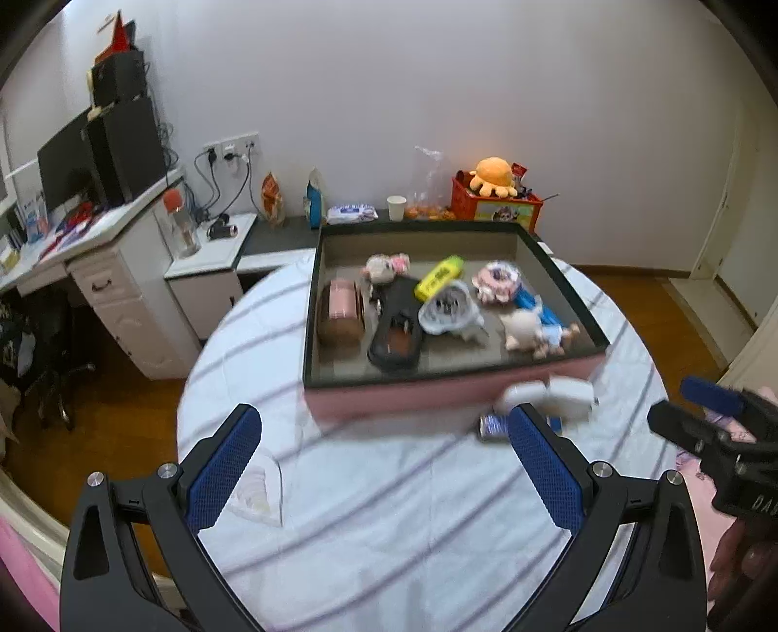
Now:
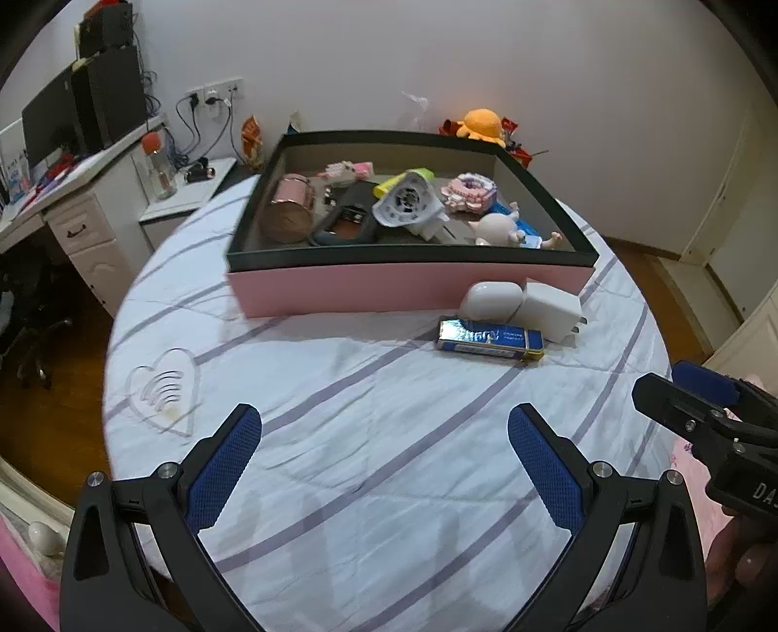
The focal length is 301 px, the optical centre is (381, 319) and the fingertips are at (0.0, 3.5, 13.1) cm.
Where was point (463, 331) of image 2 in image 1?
[499, 425]
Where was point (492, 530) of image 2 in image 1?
[521, 573]
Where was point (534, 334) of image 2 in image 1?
[555, 420]
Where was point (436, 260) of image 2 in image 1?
[476, 372]
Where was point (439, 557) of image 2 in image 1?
[484, 595]
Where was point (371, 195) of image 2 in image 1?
[413, 297]
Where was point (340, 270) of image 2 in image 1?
[402, 389]
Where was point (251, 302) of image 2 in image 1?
[322, 412]
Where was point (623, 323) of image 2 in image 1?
[631, 390]
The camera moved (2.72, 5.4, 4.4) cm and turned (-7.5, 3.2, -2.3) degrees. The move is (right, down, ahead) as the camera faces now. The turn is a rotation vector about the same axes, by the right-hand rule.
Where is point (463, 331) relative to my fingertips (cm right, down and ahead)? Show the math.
Same point in image 1: (499, 425)
Lens distortion: too large to triangulate
Estimated depth: about 19.8 cm
Right of the camera: about 5.6 cm
Down from the camera: about 0.8 cm
From the fingertips = (right, down, depth) - fingertips = (5.6, 0.8, 19.8) - (0.0, 3.5, 13.1) = (5.6, -2.7, 6.7) cm
Is that point where the fingertips would close? no
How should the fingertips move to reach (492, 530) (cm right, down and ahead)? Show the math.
Same point in image 1: (521, 573)
Lens distortion: too large to triangulate
Estimated depth: about 12.8 cm
Right of the camera: about 6.2 cm
Down from the camera: about 11.7 cm
From the fingertips = (right, down, depth) - fingertips = (6.2, 11.7, 12.8) - (0.0, 3.5, 13.1) = (6.2, 8.2, -0.3) cm
Is that point where the fingertips would close? no
